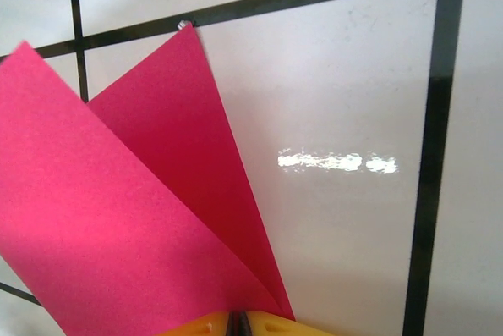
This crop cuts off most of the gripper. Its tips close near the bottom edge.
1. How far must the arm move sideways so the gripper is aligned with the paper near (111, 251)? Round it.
Left 4cm.
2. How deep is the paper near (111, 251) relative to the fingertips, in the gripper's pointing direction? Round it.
About 2cm.
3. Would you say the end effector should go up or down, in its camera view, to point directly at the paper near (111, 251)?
Up.
